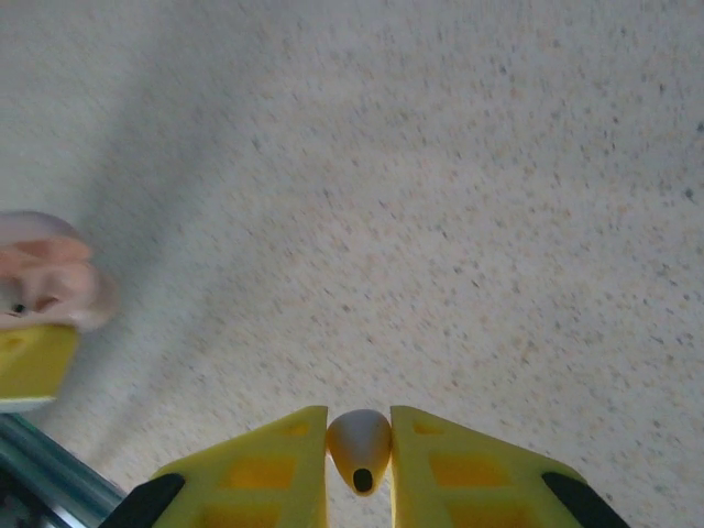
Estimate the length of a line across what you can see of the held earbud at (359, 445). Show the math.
Actual size ≈ 1.6 cm
Edges: (359, 409), (359, 494)
Apparent size = 494 - 409 = 85 px
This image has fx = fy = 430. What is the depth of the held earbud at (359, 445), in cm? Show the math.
Depth = focal length * actual size / apparent size = 430 * 1.6 / 85 = 8.1 cm
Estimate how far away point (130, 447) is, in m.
0.328
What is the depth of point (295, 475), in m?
0.063
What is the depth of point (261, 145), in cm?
30.3
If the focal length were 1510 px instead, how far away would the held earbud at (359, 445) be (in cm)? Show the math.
Depth = focal length * actual size / apparent size = 1510 * 1.6 / 85 = 28.4 cm
